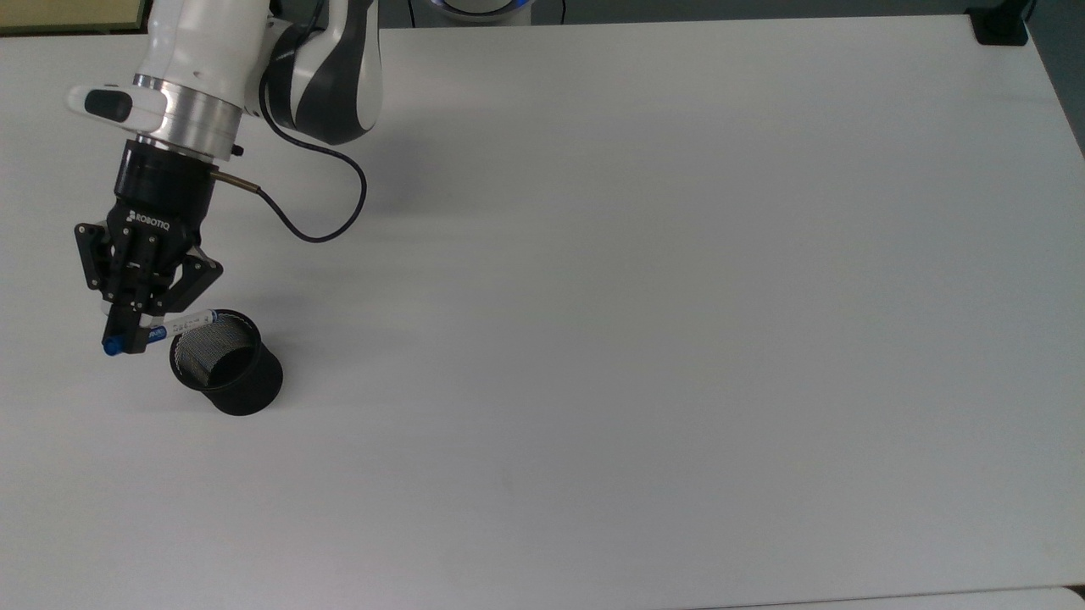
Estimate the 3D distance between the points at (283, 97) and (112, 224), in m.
0.185
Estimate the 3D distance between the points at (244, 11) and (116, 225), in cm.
21.3
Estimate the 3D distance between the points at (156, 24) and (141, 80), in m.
0.048
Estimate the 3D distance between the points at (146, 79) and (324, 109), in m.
0.146
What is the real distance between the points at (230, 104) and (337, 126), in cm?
10.2
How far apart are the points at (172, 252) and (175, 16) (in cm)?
19.1
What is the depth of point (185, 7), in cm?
60.7
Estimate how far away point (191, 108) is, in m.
0.615
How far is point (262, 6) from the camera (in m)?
0.645
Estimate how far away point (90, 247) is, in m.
0.650
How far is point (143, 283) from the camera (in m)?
0.638
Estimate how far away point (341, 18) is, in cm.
68.7
